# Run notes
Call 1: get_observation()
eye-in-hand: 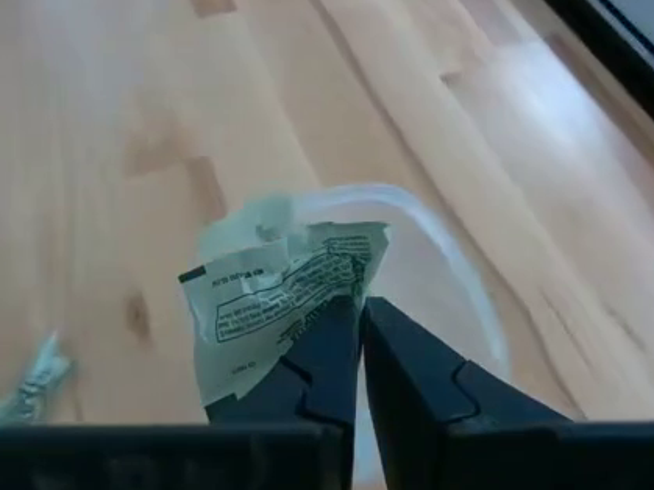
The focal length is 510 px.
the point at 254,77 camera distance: 0.26 m
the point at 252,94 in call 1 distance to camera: 0.26 m
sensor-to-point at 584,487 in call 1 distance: 0.04 m
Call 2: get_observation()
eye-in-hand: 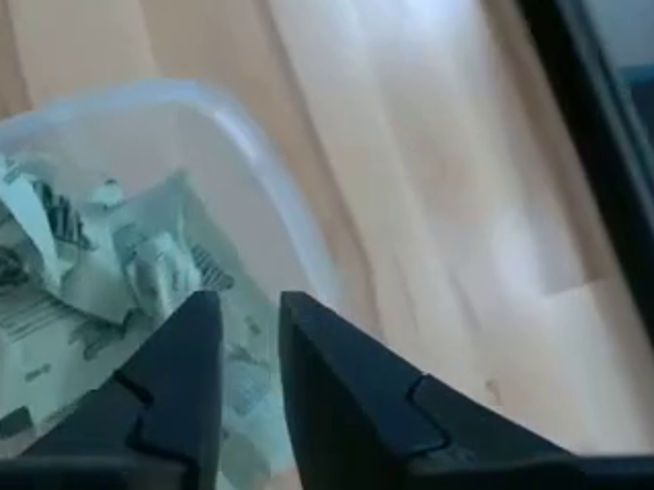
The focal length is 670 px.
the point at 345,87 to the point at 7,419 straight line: 0.17 m
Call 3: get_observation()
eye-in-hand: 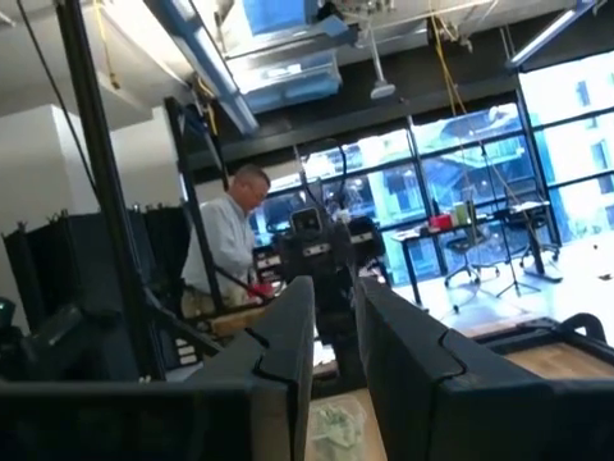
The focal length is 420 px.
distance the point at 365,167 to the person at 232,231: 2.98 m
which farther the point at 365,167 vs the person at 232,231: the point at 365,167
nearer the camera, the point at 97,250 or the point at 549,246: the point at 97,250
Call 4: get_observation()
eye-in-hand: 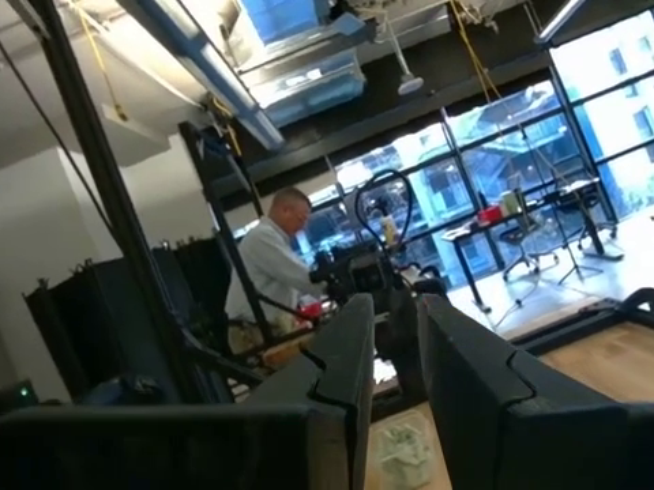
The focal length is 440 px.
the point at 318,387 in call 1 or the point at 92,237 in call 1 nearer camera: the point at 318,387 in call 1
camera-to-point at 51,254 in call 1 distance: 0.21 m
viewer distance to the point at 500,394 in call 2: 0.25 m
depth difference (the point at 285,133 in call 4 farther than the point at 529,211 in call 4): 0.68 m
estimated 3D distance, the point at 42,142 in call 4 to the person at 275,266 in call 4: 2.91 m
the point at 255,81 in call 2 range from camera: 0.23 m
